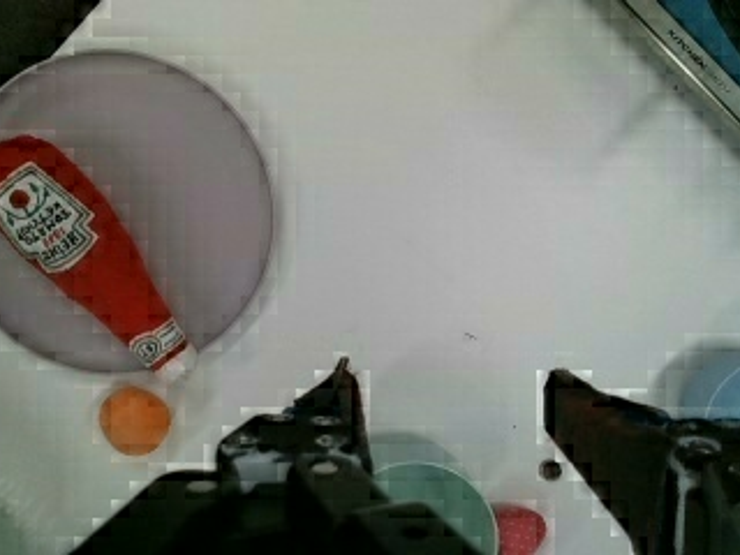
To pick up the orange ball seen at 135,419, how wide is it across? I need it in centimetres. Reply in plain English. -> A grasp on the orange ball seen at 135,419 requires a jaw opening of about 5.3 centimetres.
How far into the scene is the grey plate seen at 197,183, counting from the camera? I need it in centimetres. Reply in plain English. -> The grey plate seen at 197,183 has a depth from the camera of 54.1 centimetres.
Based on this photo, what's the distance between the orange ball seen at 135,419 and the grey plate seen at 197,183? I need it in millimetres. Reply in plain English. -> The distance separating the orange ball seen at 135,419 and the grey plate seen at 197,183 is roughly 184 millimetres.
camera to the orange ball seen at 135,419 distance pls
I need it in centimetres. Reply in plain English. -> The camera is separated from the orange ball seen at 135,419 by 53.9 centimetres.
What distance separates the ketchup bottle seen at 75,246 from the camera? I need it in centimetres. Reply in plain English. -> The ketchup bottle seen at 75,246 is at a depth of 50.3 centimetres.
